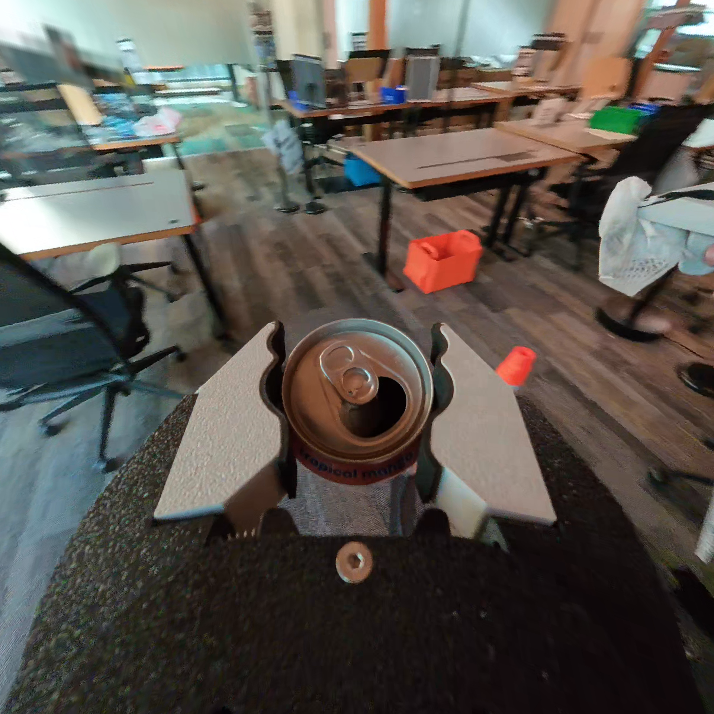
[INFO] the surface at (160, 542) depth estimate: 5.6 cm
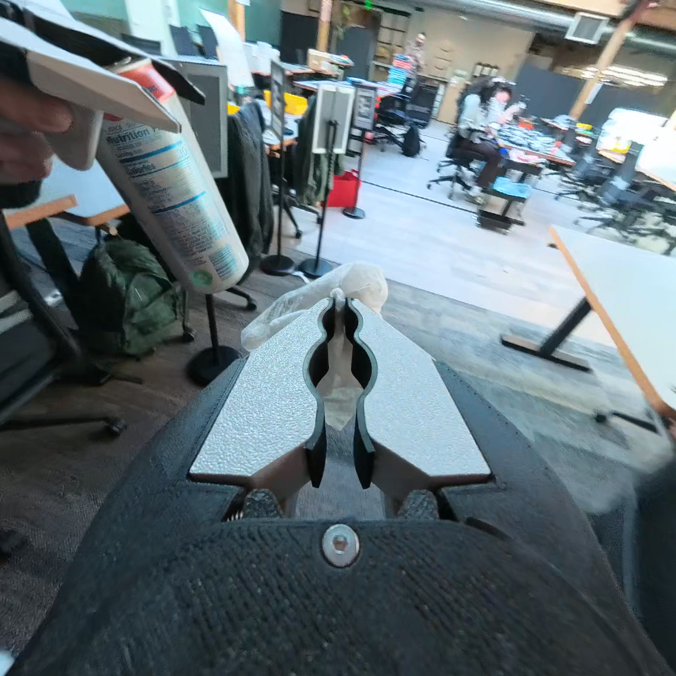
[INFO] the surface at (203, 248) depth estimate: 24.4 cm
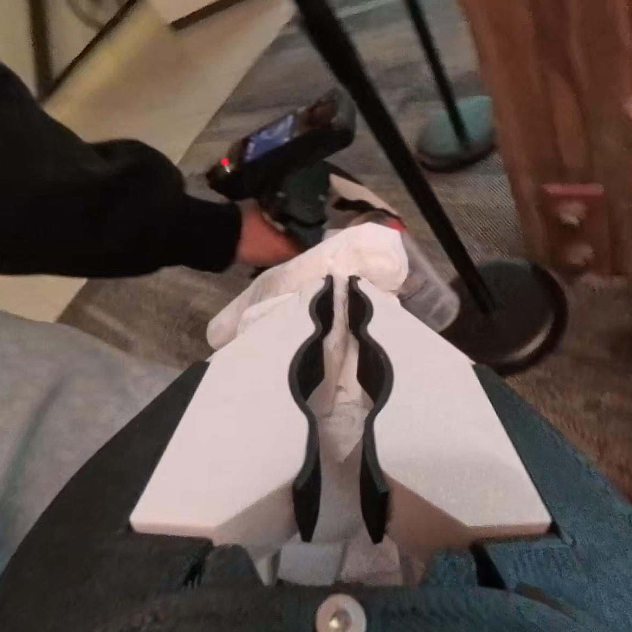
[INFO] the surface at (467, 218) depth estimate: 96.4 cm
